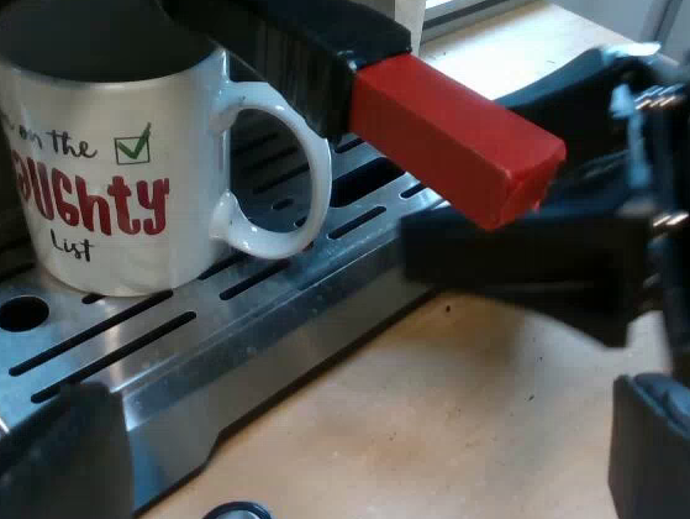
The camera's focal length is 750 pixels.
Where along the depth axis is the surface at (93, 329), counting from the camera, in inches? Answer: 11.3
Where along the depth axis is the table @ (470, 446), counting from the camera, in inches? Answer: 12.9
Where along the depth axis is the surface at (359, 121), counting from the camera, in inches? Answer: 6.8
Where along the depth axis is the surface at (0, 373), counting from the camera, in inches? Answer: 10.5
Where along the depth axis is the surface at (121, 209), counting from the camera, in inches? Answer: 10.5
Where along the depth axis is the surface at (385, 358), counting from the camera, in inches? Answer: 14.2
